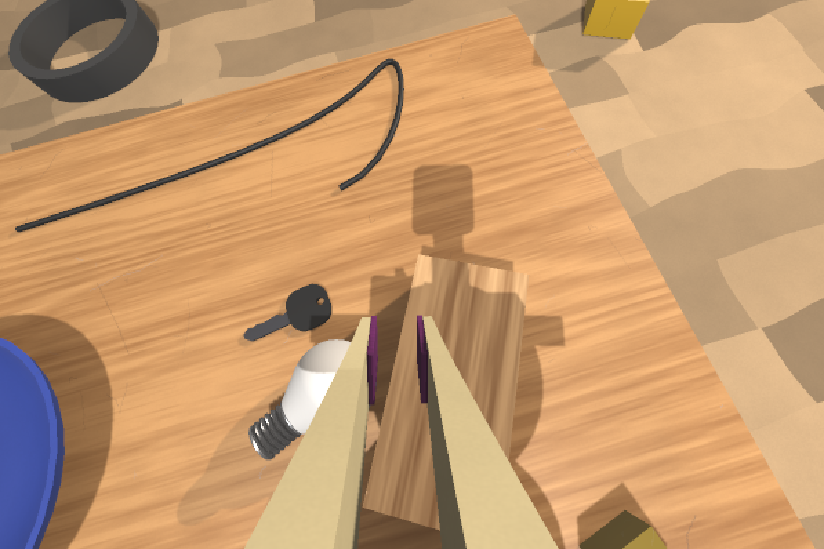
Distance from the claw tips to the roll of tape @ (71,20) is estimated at 37.4 cm.
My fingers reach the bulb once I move 4.0 cm to the left, 4.7 cm down and 3.6 cm forward.
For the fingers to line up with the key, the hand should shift 5.1 cm to the left.
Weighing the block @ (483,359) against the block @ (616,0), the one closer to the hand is the block @ (483,359).
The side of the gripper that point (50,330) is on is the left.
